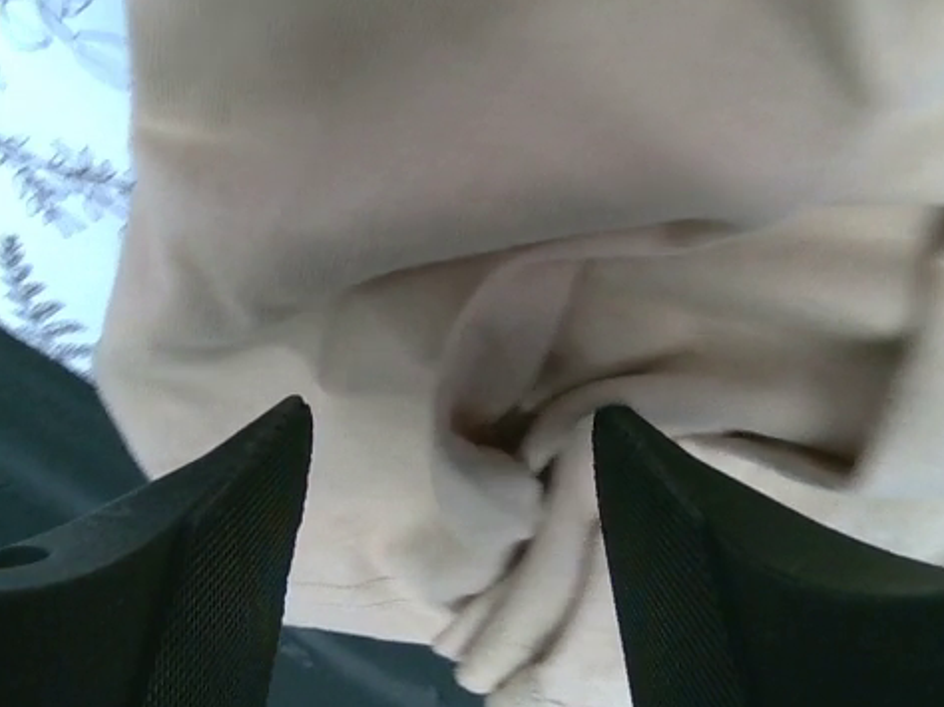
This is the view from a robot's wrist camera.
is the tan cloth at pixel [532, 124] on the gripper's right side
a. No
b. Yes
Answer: b
